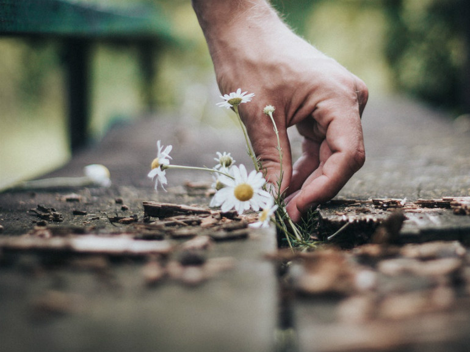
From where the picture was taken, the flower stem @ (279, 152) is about 42.7 centimetres away.
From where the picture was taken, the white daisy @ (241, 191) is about 38.8 centimetres away.
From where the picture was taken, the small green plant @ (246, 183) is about 38.9 centimetres away.
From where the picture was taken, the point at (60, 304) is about 27.6 centimetres away.
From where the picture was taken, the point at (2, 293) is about 28.3 centimetres away.
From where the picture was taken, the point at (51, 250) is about 31.0 centimetres away.
